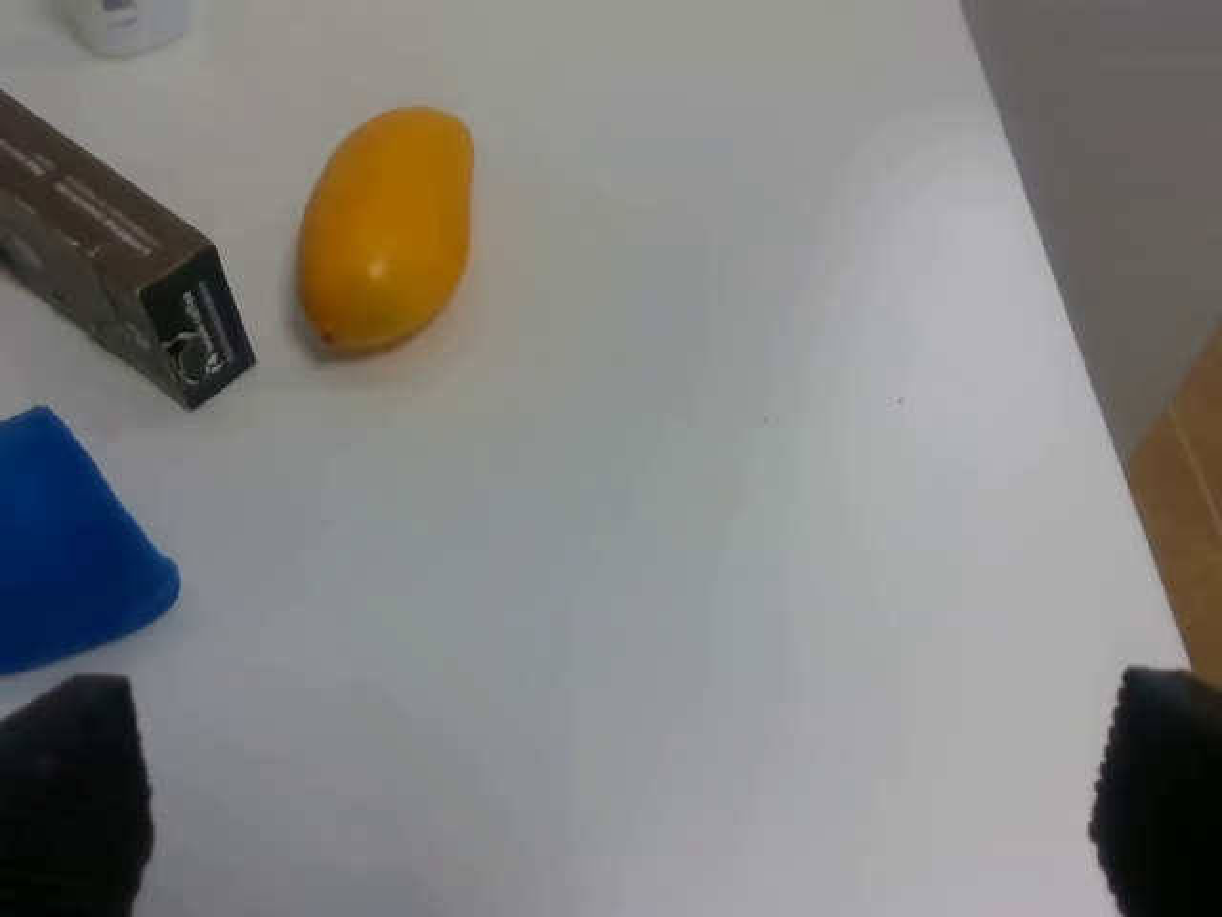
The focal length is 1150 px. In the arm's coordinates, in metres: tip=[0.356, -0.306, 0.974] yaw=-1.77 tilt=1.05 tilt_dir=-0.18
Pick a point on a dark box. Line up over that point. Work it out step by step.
Dark box: at (115, 268)
Spot straight below the gripper: below the picture
Error right in the picture ~ -0.181 m
Error up in the picture ~ 0.254 m
Picture right, in the arm's axes = (cos(yaw), sin(yaw)) = (cos(-1.77), sin(-1.77)) = (-0.198, -0.980)
Picture up, in the arm's axes = (-sin(yaw), cos(yaw)) = (0.980, -0.198)
Move = error right * picture right + error up * picture up = -0.181 * (-0.198, -0.980) + 0.254 * (0.980, -0.198) = (0.285, 0.127) m
Goal = tip + move = (0.356, -0.306) + (0.285, 0.127) = (0.641, -0.179) m
Distance to move = sqrt(0.285**2 + 0.127**2) = 0.312 m
Lined up to begin with (within 0.02 m)? 0.312 >= 0.02, so no
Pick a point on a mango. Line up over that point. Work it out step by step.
Mango: at (384, 230)
Spot straight below the gripper: below the picture
Error right in the picture ~ -0.094 m
Error up in the picture ~ 0.290 m
Picture right, in the arm's axes = (cos(yaw), sin(yaw)) = (cos(-1.77), sin(-1.77)) = (-0.198, -0.980)
Picture up, in the arm's axes = (-sin(yaw), cos(yaw)) = (0.980, -0.198)
Move = error right * picture right + error up * picture up = -0.094 * (-0.198, -0.980) + 0.290 * (0.980, -0.198) = (0.303, 0.035) m
Goal = tip + move = (0.356, -0.306) + (0.303, 0.035) = (0.659, -0.271) m
Distance to move = sqrt(0.303**2 + 0.035**2) = 0.305 m
Lined up to begin with (within 0.02 m)? 0.305 >= 0.02, so no
